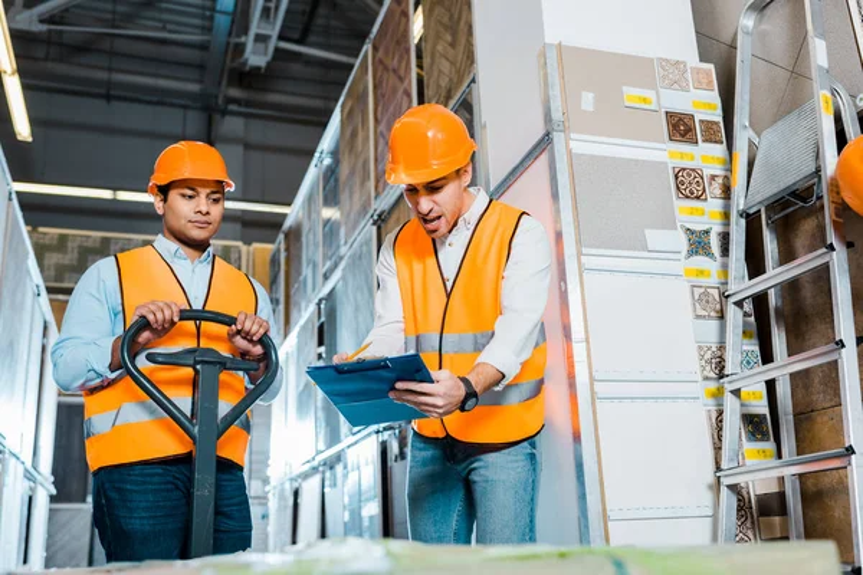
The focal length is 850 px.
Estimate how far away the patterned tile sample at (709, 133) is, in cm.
371.1
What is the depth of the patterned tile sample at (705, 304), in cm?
343.0
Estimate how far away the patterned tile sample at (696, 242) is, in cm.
349.8
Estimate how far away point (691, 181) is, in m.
3.580
